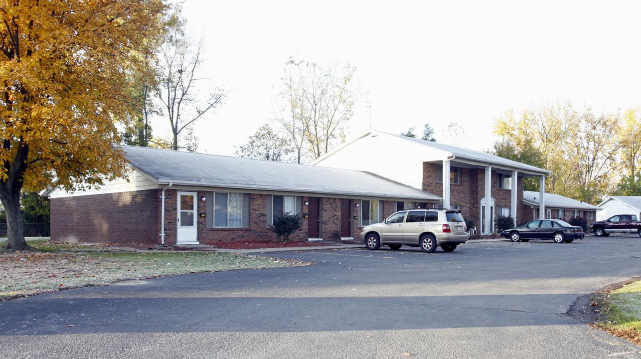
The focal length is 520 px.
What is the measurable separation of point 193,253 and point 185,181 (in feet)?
12.6

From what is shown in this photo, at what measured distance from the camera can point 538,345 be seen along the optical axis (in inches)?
237

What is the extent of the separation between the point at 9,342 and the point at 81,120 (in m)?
11.9

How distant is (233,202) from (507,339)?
18.0 meters

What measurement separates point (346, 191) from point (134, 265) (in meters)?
15.3

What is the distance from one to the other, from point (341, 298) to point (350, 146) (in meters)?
31.1

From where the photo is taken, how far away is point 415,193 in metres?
33.1

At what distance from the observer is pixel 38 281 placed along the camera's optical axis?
33.7 ft

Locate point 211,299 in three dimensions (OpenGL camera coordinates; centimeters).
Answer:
(-183, -200, -860)

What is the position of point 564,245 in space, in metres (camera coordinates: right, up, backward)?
(12.99, -3.48, -27.38)

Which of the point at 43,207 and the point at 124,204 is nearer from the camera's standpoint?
the point at 124,204

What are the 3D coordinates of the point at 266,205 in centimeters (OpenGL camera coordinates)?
(-255, -125, -2453)

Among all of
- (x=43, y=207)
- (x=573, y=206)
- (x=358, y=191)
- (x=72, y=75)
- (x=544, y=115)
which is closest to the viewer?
(x=72, y=75)

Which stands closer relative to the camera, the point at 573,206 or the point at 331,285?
the point at 331,285

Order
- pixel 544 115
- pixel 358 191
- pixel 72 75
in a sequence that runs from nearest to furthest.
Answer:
1. pixel 72 75
2. pixel 358 191
3. pixel 544 115

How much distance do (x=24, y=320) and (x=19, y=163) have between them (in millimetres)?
13590

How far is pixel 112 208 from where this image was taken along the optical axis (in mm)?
23797

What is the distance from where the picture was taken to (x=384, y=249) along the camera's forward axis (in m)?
22.5

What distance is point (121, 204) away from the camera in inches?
911

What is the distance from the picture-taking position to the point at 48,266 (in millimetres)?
13469

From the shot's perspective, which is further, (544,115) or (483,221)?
(544,115)

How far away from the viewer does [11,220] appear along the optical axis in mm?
18453

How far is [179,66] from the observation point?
123ft
